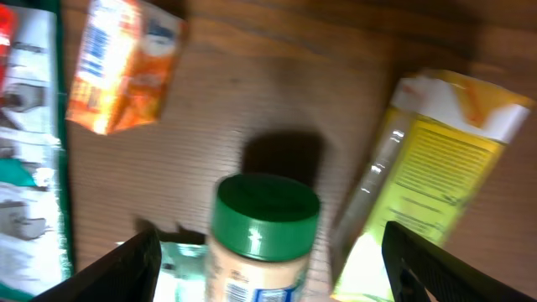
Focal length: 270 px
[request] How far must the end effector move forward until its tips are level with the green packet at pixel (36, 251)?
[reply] 10.0 centimetres
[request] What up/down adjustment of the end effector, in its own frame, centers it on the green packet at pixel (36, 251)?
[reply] 10.3 centimetres down
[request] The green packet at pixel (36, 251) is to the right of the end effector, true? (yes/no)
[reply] No
